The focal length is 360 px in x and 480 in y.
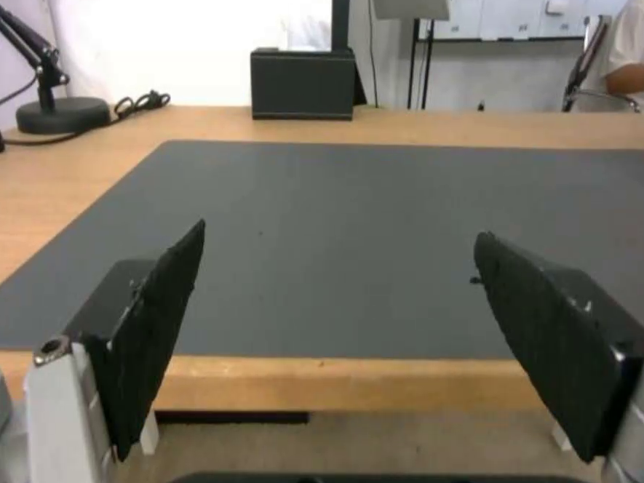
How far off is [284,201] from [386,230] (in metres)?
0.124

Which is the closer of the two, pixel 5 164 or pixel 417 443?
pixel 5 164

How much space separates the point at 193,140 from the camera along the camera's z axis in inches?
23.04

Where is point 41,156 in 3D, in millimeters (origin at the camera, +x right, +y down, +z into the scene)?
(-423, -96, 515)

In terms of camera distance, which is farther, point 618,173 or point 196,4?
point 196,4

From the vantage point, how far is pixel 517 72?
2.862 m

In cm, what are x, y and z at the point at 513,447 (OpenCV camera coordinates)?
(60.2, 48.7, 111.6)

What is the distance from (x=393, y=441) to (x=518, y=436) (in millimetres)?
408

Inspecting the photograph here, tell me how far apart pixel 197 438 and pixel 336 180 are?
920mm

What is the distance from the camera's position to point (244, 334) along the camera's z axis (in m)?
0.248

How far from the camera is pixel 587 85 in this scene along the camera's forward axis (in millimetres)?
1875

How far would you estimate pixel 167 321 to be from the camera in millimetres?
101

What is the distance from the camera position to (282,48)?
2.330ft

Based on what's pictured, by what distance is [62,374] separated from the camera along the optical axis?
6.8cm

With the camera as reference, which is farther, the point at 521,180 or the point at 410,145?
the point at 410,145

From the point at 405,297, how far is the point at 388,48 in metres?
2.823

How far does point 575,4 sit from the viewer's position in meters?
2.603

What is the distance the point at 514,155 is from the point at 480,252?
0.511 meters

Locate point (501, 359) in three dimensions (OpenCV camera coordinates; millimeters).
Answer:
(121, 60, 241)

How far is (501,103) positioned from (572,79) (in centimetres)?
101.8

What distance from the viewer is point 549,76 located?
2876 mm

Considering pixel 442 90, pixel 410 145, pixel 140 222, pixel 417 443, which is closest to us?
pixel 140 222

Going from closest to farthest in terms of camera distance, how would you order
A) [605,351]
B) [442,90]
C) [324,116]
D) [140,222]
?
1. [605,351]
2. [140,222]
3. [324,116]
4. [442,90]
